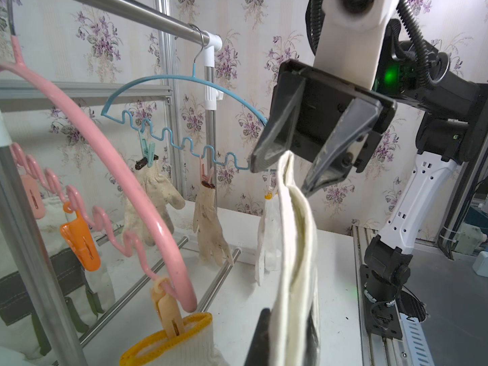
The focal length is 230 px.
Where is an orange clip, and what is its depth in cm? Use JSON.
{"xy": [75, 230], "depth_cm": 24.0}
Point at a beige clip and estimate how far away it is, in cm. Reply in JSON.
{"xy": [164, 303], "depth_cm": 18.6}
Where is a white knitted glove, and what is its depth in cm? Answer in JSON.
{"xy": [212, 243], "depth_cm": 55.7}
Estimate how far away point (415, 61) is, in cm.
25.0
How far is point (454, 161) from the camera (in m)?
0.427
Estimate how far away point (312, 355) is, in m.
0.066
